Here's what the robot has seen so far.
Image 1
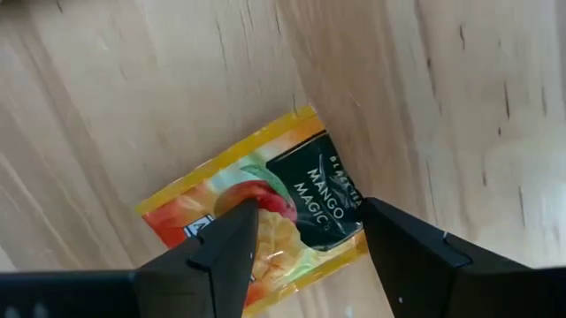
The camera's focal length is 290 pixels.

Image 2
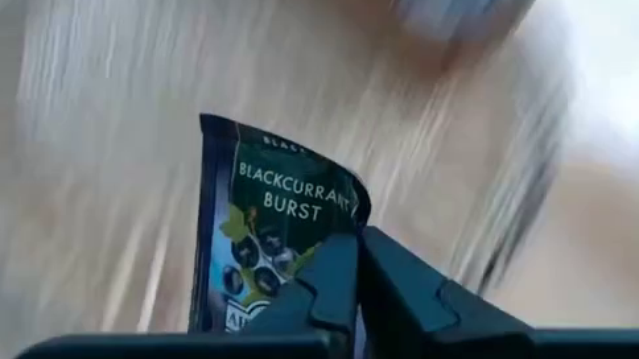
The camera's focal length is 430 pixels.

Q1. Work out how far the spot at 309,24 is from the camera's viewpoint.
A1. Around 24.8 cm.

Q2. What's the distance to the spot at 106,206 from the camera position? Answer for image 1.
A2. It's roughly 10.1 cm from the lens.

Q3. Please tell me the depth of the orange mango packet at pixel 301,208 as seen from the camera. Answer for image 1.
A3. The orange mango packet at pixel 301,208 sits about 10.2 cm away.

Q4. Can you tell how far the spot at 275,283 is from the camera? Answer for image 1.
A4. 10.9 cm, roughly.

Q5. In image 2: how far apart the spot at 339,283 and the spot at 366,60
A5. It comes to 18.9 cm.

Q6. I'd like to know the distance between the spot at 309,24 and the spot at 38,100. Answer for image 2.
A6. Estimated: 15.5 cm.

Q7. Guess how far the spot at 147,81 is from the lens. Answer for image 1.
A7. It's roughly 9.1 cm from the lens.

